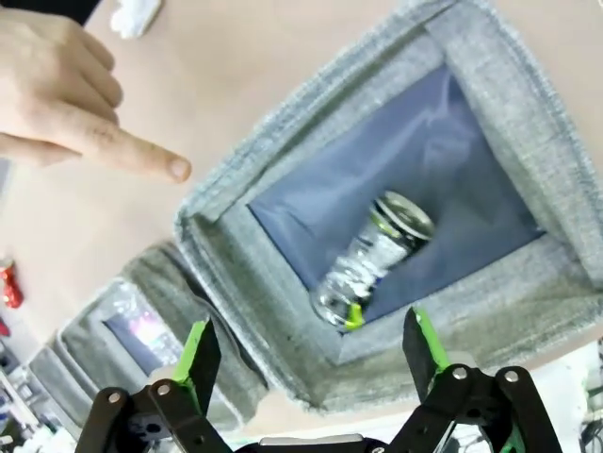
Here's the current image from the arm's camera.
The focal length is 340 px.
What's the distance from my viewpoint to the spot at (371, 361) in cm? Format: JSON
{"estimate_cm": 30.3}
What's the distance from my viewpoint to the can at pixel (372, 260) in cm? Format: JSON
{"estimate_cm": 24.6}
What's the distance from my viewpoint to the spot at (342, 148) in cm? Format: JSON
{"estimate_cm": 26.4}
What's the distance from my viewpoint to the spot at (556, 322) in cm? Format: JSON
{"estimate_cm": 18.1}
